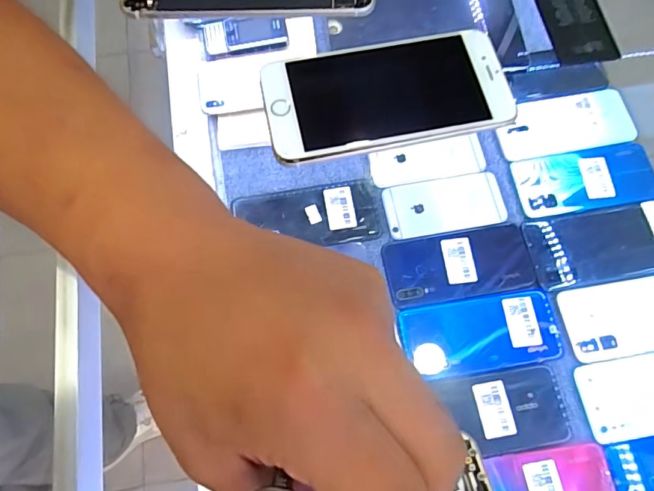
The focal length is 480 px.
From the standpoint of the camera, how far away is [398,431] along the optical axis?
13.5 centimetres

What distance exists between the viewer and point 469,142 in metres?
0.562

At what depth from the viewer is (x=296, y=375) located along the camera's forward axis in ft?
0.408

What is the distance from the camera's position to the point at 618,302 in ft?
1.667

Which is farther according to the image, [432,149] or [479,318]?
[432,149]

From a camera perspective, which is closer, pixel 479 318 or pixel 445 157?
pixel 479 318

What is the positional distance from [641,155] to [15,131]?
0.618 m

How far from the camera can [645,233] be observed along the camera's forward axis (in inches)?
21.05

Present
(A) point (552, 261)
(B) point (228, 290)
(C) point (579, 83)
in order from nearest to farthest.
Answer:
1. (B) point (228, 290)
2. (A) point (552, 261)
3. (C) point (579, 83)

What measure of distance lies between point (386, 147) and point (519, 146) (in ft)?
1.214

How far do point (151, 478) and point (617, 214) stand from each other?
1.032 m

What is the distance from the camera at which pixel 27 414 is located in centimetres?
79.5

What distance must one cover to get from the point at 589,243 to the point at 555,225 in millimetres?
41

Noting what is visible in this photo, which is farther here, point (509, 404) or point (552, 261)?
point (552, 261)

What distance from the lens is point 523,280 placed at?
51.5 cm

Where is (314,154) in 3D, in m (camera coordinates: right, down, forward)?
(-0.007, -0.048, 0.254)

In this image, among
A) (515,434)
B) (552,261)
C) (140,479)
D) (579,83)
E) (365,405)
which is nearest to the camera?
(365,405)

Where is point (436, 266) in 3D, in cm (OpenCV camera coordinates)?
(11.8, 2.3, 51.9)

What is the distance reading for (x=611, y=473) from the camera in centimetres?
45.4

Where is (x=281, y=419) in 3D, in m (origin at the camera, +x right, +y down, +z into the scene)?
(-0.012, 0.046, 0.126)

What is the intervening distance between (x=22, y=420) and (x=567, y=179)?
885mm

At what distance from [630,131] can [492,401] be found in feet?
1.198

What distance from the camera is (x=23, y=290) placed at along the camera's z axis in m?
1.118
